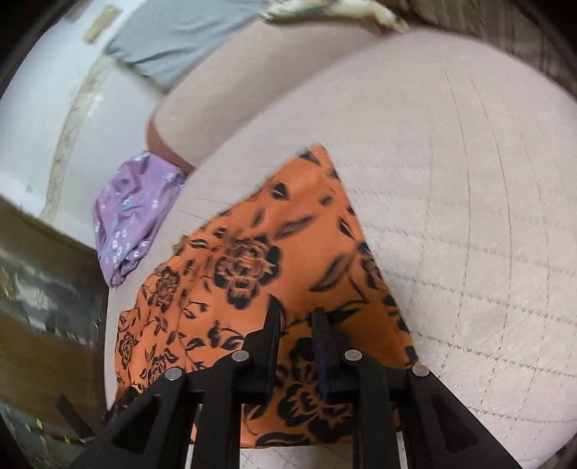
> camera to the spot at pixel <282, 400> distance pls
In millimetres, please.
approximately 123 millimetres
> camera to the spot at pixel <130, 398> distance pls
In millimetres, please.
approximately 201 millimetres
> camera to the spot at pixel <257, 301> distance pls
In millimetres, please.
approximately 168 millimetres
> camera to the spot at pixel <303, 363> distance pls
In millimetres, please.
approximately 129 millimetres
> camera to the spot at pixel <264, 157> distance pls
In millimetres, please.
approximately 302 millimetres
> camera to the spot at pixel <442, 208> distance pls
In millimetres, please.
approximately 133 millimetres
